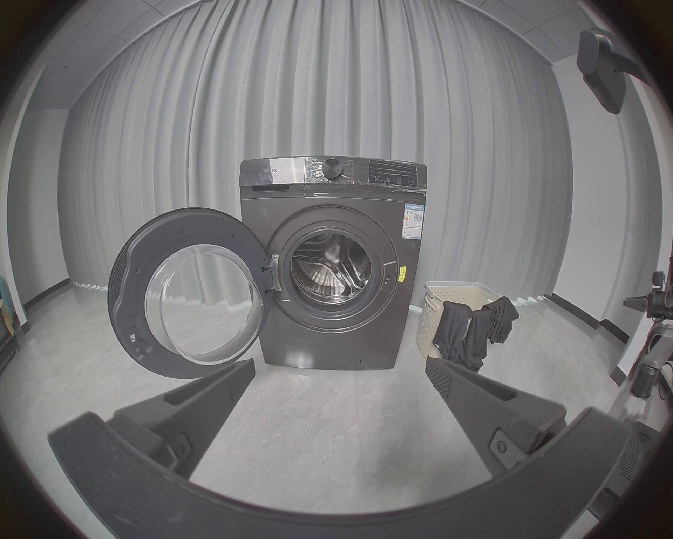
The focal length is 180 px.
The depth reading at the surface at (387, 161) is 479 millimeters.
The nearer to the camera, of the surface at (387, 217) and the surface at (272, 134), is the surface at (387, 217).
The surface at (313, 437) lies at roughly 470 millimeters from the camera.
